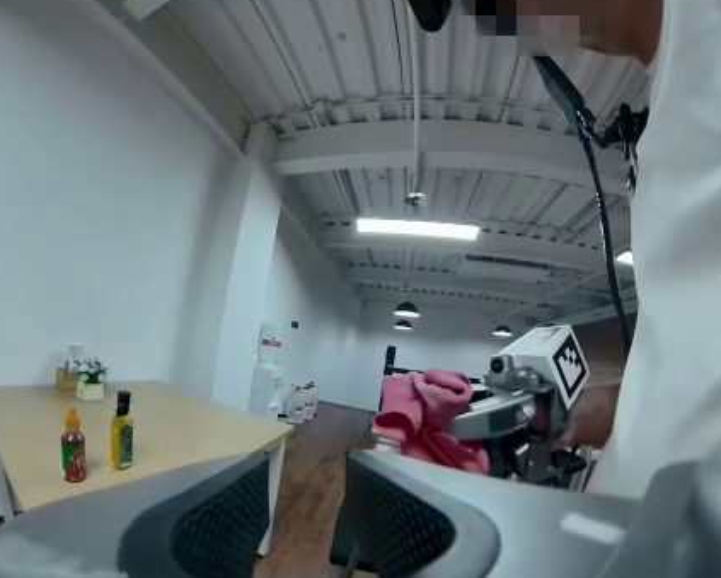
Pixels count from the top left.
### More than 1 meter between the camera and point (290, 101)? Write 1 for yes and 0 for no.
1

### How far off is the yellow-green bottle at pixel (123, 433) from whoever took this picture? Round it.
0.4 meters

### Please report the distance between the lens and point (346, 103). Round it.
1.8 meters

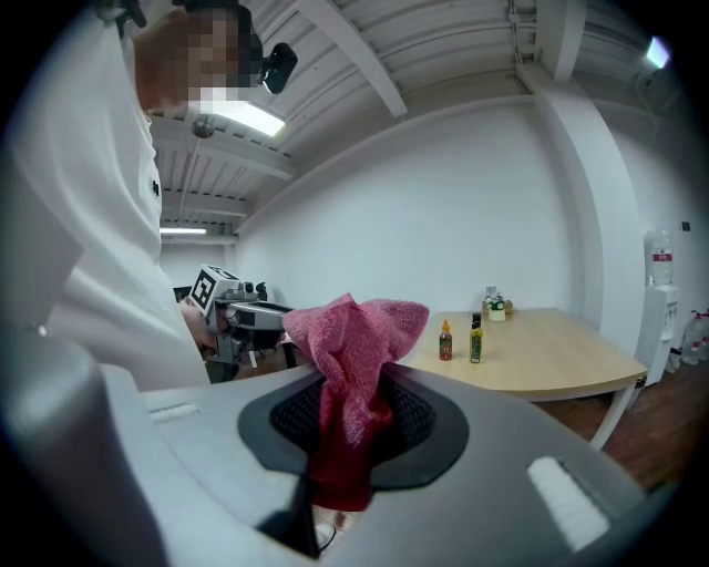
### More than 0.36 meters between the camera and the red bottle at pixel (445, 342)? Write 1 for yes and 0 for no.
1

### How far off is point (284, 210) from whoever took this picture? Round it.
2.5 meters

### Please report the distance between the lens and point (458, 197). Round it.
1.2 meters

